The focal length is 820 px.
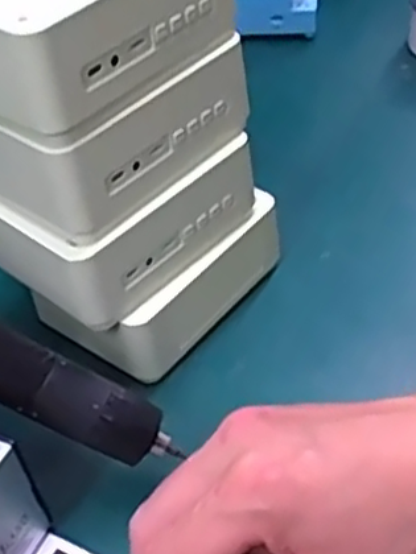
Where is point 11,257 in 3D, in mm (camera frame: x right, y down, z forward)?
(-111, -10, 474)

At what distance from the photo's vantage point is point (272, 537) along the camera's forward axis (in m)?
0.25

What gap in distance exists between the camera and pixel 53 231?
439 millimetres

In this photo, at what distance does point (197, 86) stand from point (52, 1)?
0.317 feet

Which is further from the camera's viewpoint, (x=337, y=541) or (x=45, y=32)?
(x=45, y=32)

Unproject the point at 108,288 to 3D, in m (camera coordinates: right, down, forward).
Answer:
(-0.053, 0.007, 0.449)

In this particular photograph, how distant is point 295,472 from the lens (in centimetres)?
25.2

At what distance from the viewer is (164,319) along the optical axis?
19.03 inches

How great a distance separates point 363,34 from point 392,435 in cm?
57.3

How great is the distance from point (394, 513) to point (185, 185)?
25.9cm

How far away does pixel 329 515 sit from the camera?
249mm

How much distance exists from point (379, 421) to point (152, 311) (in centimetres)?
22.4

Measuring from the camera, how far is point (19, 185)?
43.5cm

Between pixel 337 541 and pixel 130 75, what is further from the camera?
pixel 130 75

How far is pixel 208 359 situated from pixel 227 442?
0.819ft

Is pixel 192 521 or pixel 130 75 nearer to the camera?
pixel 192 521

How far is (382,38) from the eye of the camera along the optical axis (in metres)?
0.75

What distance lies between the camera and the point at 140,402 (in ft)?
1.38

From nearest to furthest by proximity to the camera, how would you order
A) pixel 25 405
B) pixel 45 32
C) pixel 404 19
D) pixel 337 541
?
1. pixel 337 541
2. pixel 45 32
3. pixel 25 405
4. pixel 404 19

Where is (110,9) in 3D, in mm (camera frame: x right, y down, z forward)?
(-44, -121, 385)

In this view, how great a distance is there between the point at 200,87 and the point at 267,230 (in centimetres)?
11.9

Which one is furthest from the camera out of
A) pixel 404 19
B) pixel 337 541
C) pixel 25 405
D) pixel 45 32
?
pixel 404 19

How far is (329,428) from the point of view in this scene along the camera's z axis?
0.27 m
